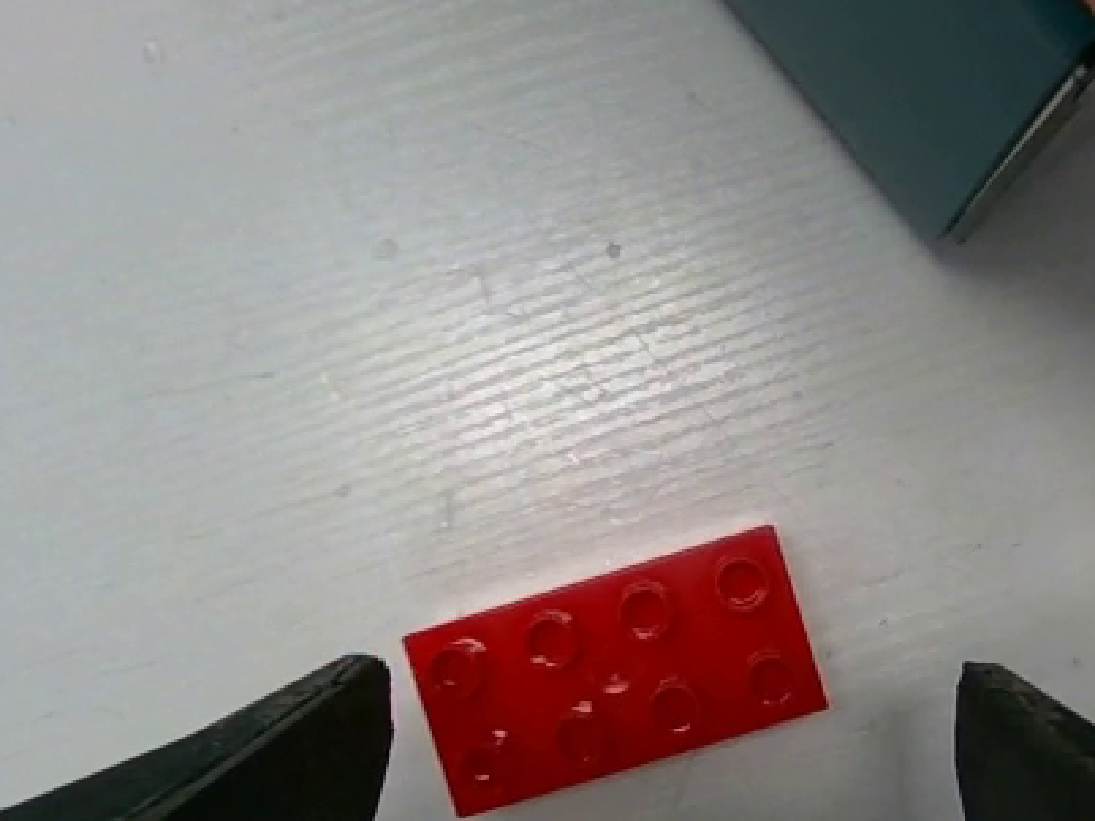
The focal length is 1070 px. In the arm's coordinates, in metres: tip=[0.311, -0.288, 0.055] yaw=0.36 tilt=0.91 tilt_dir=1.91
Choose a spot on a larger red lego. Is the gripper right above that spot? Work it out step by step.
Larger red lego: at (667, 656)
Spot straight below the gripper: (669, 672)
Offset right in the picture ≈ -0.001 m
Offset up in the picture ≈ 0.003 m
Picture right, in the arm's axes = (cos(yaw), sin(yaw)) = (cos(0.36), sin(0.36)) = (0.936, 0.352)
Picture up, in the arm's axes = (-sin(yaw), cos(yaw)) = (-0.352, 0.936)
Move = offset right × picture right + offset up × picture up = -0.001 × (0.936, 0.352) + 0.003 × (-0.352, 0.936) = (-0.002, 0.002) m
Target = tip + move = (0.311, -0.288) + (-0.002, 0.002) = (0.309, -0.286) m
Distance to move = √((-0.002)² + 0.002²) = 0.003 m
Lined up (within 0.02 m)? 0.003 < 0.02, so yes
